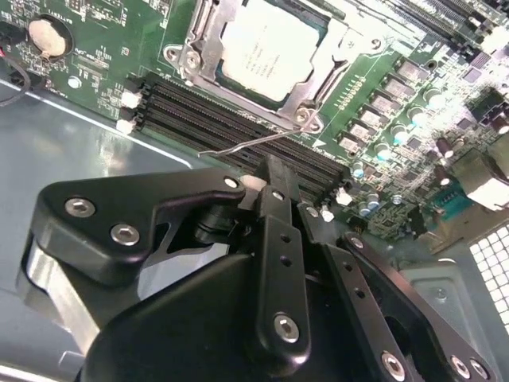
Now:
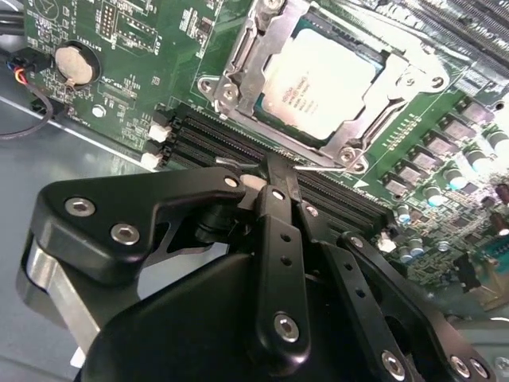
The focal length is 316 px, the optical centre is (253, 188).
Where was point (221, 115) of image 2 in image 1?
[187, 82]
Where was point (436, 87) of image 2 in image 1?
[375, 48]
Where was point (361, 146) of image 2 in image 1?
[314, 107]
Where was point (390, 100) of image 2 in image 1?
[336, 62]
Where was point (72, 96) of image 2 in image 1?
[48, 69]
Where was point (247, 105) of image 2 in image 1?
[209, 71]
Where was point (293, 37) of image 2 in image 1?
[243, 5]
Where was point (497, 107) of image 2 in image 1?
[429, 66]
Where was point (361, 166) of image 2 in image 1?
[317, 126]
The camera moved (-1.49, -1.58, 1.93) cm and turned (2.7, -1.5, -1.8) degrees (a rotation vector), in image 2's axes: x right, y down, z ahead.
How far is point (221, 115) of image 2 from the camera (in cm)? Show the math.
Same point in image 1: (187, 82)
Lens distortion: small
Corrected for the turn = (187, 82) rotated by (-2.7, 1.5, 1.8) degrees = (200, 97)
Shift in x = 200 - 221 = -21 px
Pixels from centre = 200 - 253 = -53 px
Depth = (focal length * move right - pixels from centre * move ahead) / shift = (316 * (-1.49) - (-53) * 1.93) / (-21) = (-470.84 - (-102.29)) / (-21) = -368.55 / (-21) = 17.6 cm
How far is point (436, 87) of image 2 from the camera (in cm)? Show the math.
Same point in image 1: (375, 48)
Lens distortion: small
Corrected for the turn = (375, 48) rotated by (-2.7, 1.5, 1.8) degrees = (386, 68)
Shift in x = 386 - 436 = -50 px
Pixels from centre = 386 - 253 = 133 px
Depth = (focal length * move right - pixels from centre * move ahead) / shift = (316 * (-1.49) - 133 * 1.93) / (-50) = (-470.84 - 256.69) / (-50) = -727.53 / (-50) = 14.6 cm
